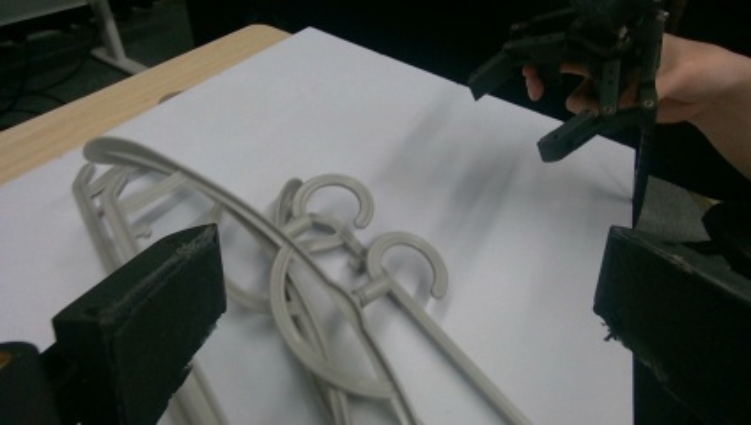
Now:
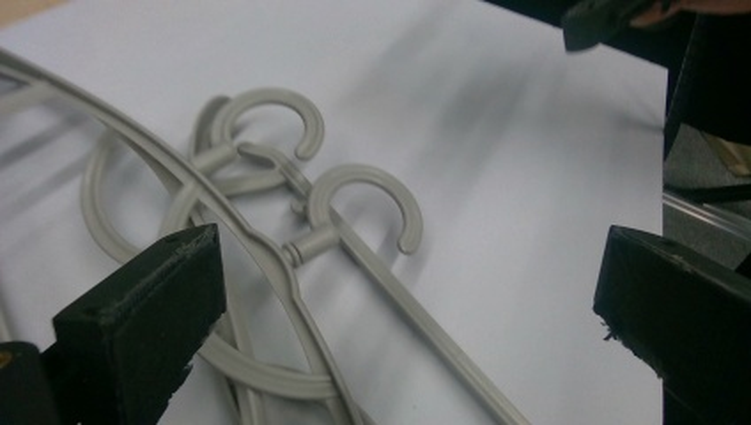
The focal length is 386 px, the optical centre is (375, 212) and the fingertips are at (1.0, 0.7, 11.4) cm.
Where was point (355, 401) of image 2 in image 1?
[410, 401]
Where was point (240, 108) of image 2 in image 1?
[311, 189]
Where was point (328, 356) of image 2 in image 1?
[389, 368]
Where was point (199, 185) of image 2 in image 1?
[291, 246]
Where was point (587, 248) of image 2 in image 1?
[573, 295]
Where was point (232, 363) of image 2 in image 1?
[326, 371]
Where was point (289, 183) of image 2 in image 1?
[346, 244]
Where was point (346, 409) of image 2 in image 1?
[405, 406]
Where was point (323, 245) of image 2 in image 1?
[380, 291]
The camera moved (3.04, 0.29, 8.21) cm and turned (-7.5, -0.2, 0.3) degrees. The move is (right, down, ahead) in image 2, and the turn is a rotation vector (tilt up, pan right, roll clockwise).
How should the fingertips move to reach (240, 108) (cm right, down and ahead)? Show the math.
Match in image 1: (311, 189)
Lens distortion: small
Without the rotation = (311, 189) rotated by (7.5, 0.2, -0.3) degrees = (311, 138)
Disparity in x = 311 - 240 = 71 px
Pixels from centre = 311 - 375 = -64 px
Depth = (focal length × move right - pixels from centre × move ahead) / disparity = (386 × 3.04 - (-64) × 8.21) / 71 = (1173.44 - (-525.44)) / 71 = 1698.88 / 71 = 23.9 cm
Right of the camera ≈ -8.5 cm
Down from the camera ≈ -6.5 cm
From the fingertips = (right, down, depth) - fingertips = (-8.5, -6.5, 23.9) - (1.0, 0.7, 11.4) = (-9.5, -7.2, 12.5) cm
Is that point where the fingertips would close? no
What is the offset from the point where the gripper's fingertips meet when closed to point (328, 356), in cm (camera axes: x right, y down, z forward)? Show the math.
Match in image 1: (389, 368)
Lens distortion: small
Without the rotation = (389, 368) rotated by (7.5, 0.2, -0.3) degrees = (390, 312)
Disparity in x = 390 - 328 = 62 px
Pixels from centre = 390 - 375 = 15 px
Depth = (focal length × move right - pixels from centre × move ahead) / disparity = (386 × 3.04 - 15 × 8.21) / 62 = (1173.44 - 123.15) / 62 = 1050.29 / 62 = 16.9 cm
Right of the camera = (x - centre x) × depth / focal length = (328 - 375) × 16.9 / 386 = -2.1 cm
Down from the camera = (y - centre y) × depth / focal length = (356 - 212) × 16.9 / 386 = 6.3 cm
From the fingertips = (right, down, depth) - fingertips = (-2.1, 6.3, 16.9) - (1.0, 0.7, 11.4) = (-3.1, 5.6, 5.5) cm
Is that point where the fingertips would close? no
